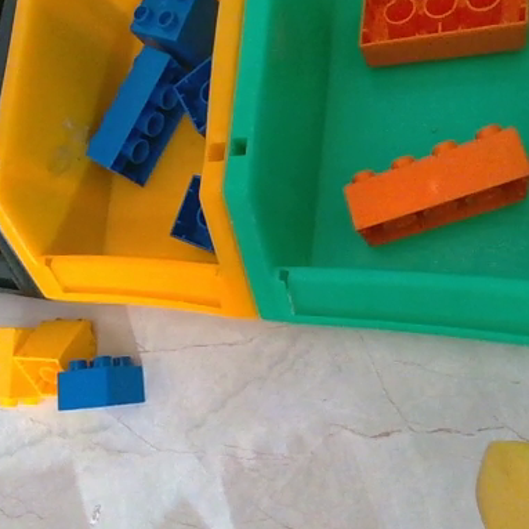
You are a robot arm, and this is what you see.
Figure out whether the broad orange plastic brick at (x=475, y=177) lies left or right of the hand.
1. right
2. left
1
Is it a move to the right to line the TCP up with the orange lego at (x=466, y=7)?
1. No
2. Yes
2
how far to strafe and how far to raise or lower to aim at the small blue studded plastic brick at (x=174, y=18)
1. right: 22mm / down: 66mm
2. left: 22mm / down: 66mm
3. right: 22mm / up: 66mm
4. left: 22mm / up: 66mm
4
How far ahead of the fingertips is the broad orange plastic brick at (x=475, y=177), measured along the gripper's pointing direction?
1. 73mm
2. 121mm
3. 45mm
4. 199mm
2
